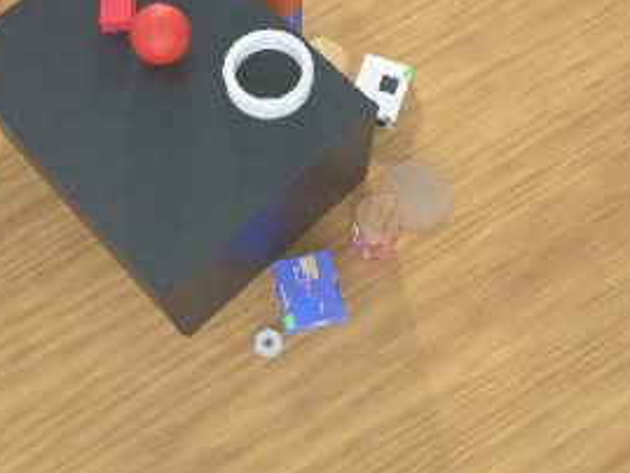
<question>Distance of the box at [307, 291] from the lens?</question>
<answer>1.104 meters</answer>
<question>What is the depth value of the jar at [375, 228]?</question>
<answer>1.034 meters</answer>
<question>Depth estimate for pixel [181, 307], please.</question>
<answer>0.986 meters</answer>
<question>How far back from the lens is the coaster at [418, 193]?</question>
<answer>1.173 meters</answer>
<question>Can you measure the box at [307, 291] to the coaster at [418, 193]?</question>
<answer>0.201 meters</answer>
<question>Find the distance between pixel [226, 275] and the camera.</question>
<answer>1.022 meters</answer>
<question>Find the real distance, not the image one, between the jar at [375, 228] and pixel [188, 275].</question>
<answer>0.237 meters</answer>
